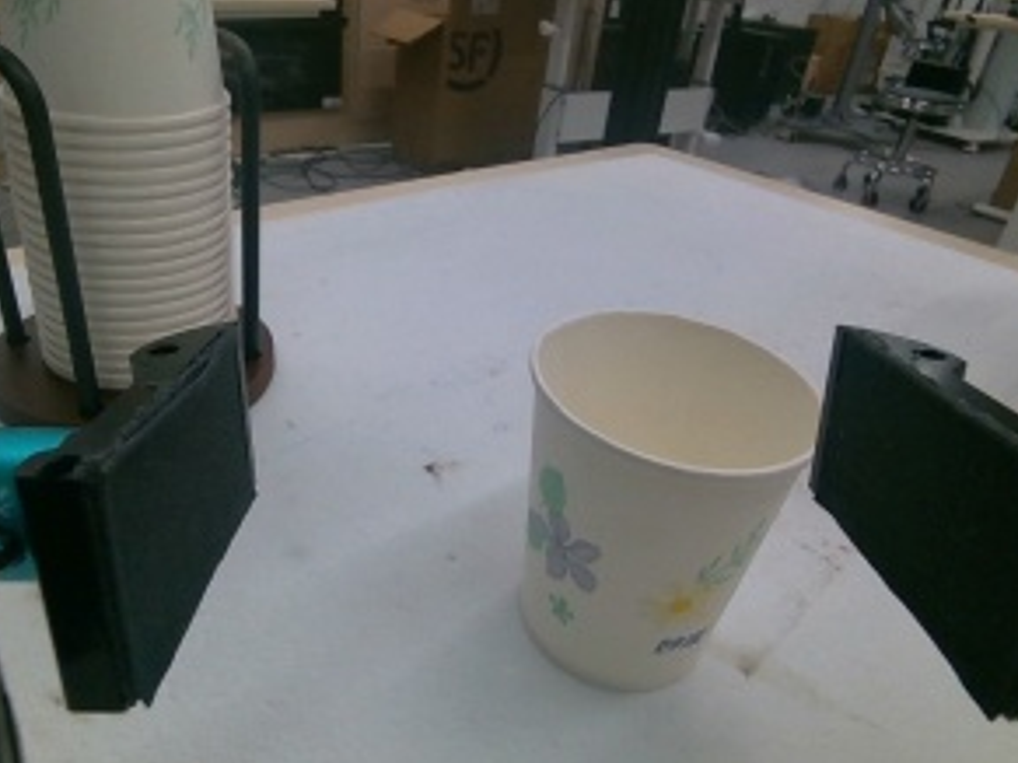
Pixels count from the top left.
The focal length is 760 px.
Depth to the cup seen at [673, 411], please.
Its depth is about 22 cm.
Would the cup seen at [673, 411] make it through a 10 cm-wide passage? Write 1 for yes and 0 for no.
1
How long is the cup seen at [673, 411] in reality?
It's about 10 cm long.
